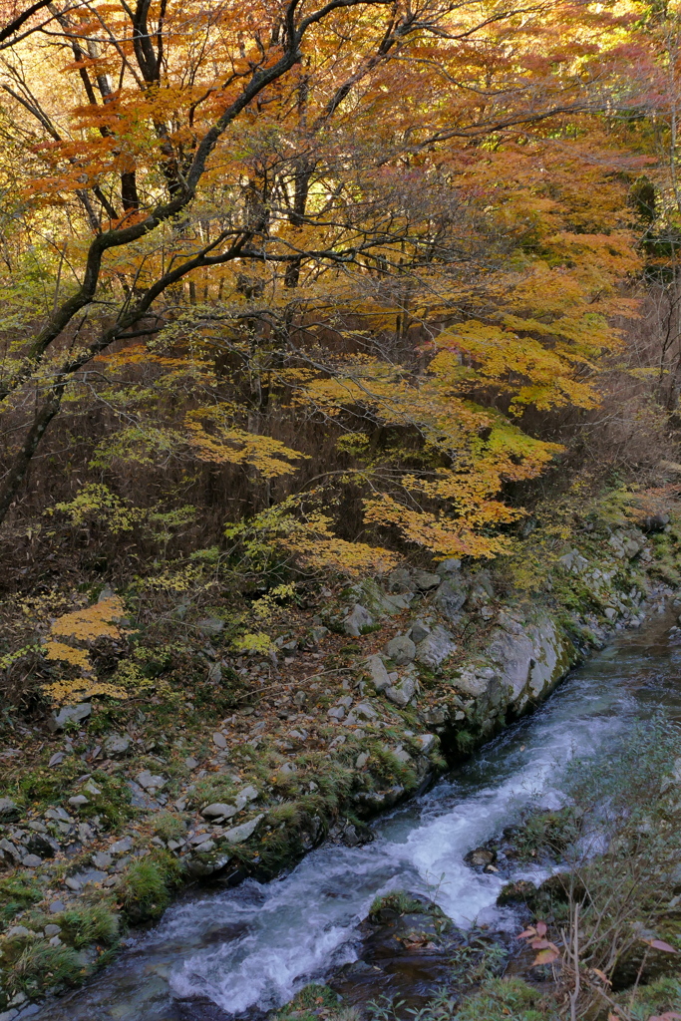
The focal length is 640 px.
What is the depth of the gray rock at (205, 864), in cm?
480.5
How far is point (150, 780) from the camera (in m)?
5.38
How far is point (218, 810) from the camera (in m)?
5.16
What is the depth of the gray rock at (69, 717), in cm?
548.4
